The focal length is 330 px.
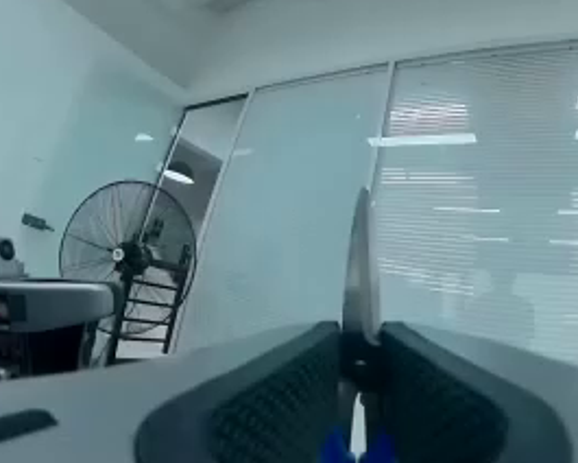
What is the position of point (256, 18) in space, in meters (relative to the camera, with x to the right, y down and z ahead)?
(-0.352, -1.827, 2.516)

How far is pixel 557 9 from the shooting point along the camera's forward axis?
949 millimetres

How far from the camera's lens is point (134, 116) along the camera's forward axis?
2587 mm

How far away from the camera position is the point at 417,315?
120.3cm

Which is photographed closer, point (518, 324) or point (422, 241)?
point (518, 324)

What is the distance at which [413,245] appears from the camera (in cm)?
126.5

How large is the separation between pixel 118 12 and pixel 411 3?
2.413m

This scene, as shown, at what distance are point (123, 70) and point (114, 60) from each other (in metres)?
0.116

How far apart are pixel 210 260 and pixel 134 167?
4.026 feet

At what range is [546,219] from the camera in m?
0.944

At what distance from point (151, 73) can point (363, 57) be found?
6.439 ft

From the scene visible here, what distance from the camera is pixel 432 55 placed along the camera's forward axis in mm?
1345

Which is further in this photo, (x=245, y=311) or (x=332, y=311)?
(x=245, y=311)

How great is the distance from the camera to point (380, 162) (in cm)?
143.6

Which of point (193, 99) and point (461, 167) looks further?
point (193, 99)

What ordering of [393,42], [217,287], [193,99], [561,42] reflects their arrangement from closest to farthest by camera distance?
[561,42], [393,42], [217,287], [193,99]

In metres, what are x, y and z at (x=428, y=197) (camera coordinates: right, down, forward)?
(0.569, -0.127, 1.260)

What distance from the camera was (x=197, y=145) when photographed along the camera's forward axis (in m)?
2.637

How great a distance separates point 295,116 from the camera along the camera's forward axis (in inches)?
72.86

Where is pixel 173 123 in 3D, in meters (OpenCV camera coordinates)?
(-1.055, -0.923, 2.816)

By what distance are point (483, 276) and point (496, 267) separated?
0.188ft

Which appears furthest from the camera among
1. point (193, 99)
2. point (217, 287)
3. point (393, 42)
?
point (193, 99)

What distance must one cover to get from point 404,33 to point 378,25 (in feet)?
0.705
